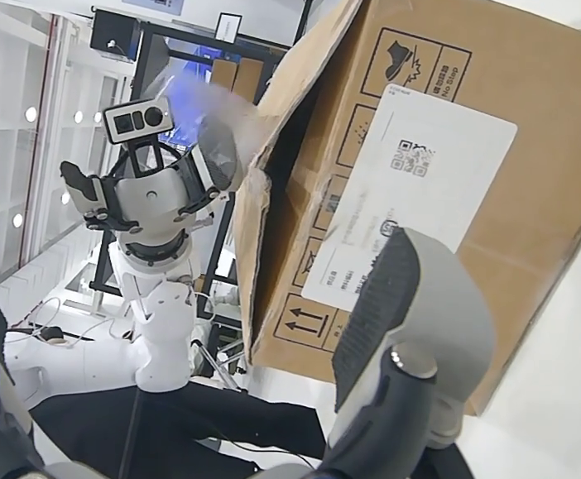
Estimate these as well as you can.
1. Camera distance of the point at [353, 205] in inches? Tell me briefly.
Maybe 9.5in.
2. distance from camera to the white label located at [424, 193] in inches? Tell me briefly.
The depth is 9.6in.
